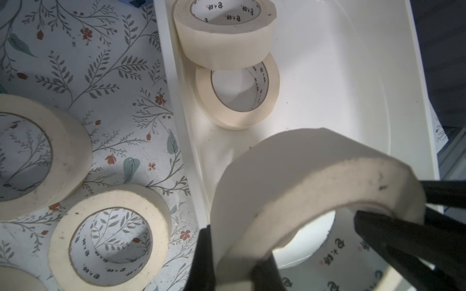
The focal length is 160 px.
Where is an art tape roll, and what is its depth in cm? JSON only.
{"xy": [225, 29], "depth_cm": 16.3}
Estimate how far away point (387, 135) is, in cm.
28.9
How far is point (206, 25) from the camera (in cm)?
16.5
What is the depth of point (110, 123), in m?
0.211
